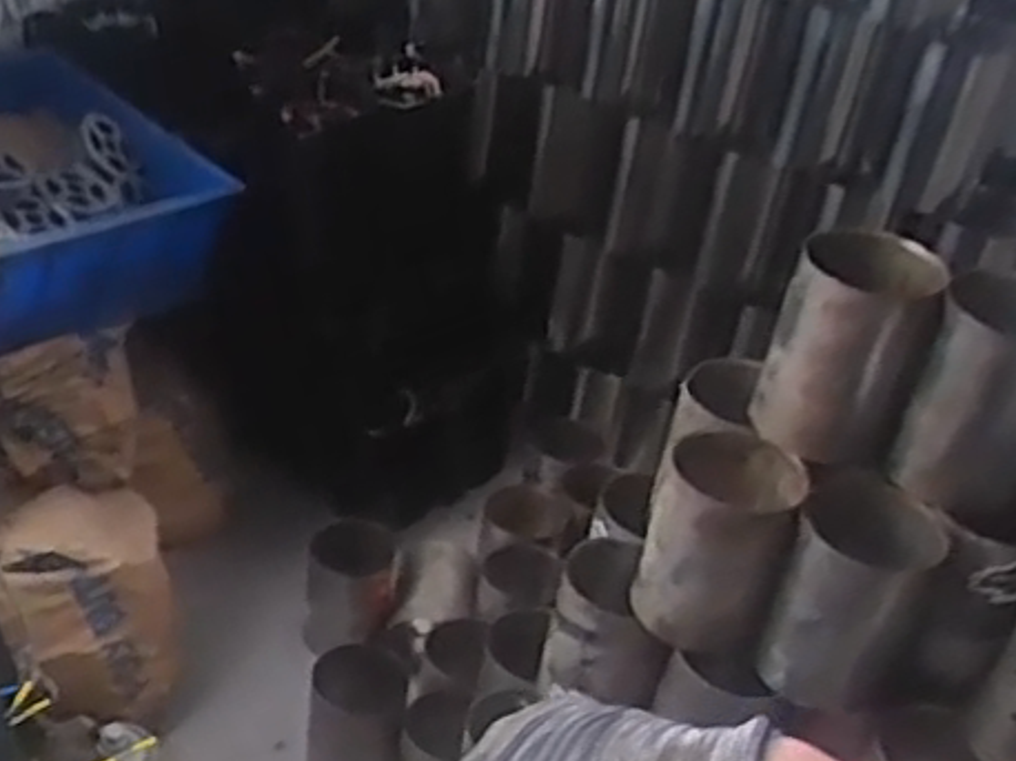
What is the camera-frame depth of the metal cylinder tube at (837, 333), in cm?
85.8
